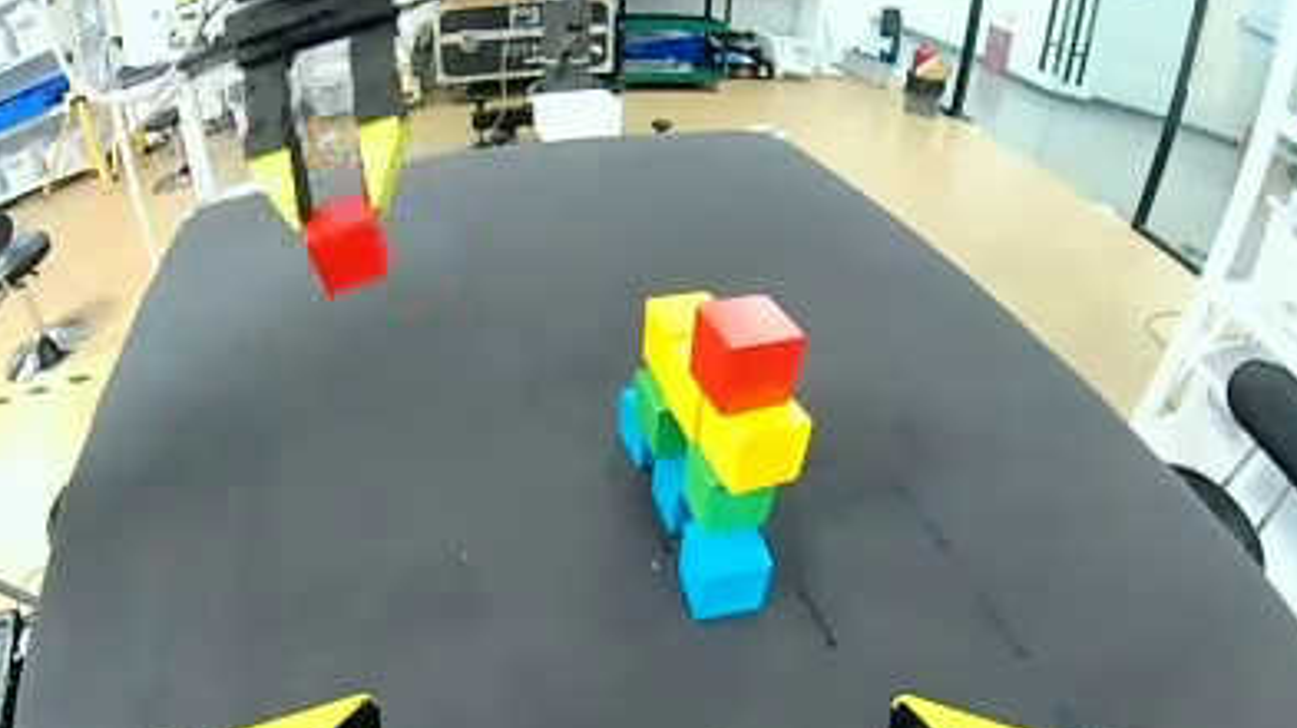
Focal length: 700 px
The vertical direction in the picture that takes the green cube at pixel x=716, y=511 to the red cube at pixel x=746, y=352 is up.
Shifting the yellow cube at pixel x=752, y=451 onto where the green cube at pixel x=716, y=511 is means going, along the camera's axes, 1.1 centimetres left, 2.3 centimetres down and 2.6 centimetres forward.
